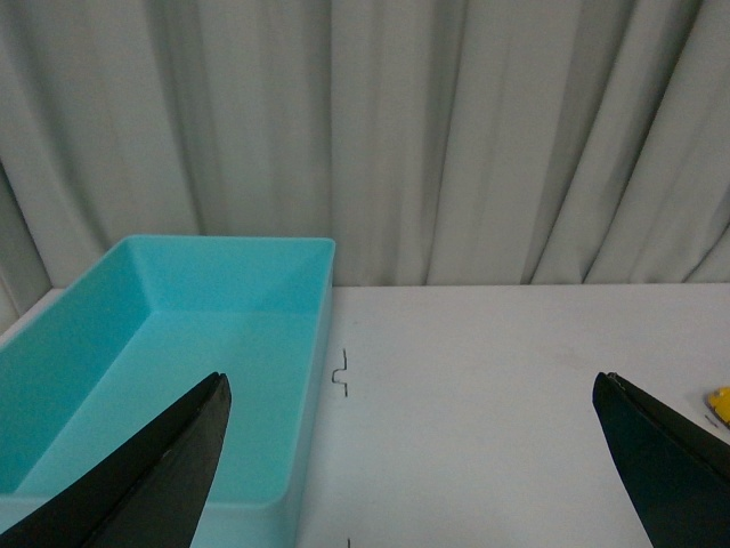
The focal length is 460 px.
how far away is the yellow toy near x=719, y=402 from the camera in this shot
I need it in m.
0.434 metres, roughly.
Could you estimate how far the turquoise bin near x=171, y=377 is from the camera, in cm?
Looks like 45.6 centimetres.
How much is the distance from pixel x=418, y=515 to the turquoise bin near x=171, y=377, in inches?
Best guess: 10.7 inches.
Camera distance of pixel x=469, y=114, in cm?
About 44.5 centimetres.
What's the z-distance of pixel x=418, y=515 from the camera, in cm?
About 34.2 centimetres from the camera.
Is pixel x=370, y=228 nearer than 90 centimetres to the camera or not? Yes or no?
Yes
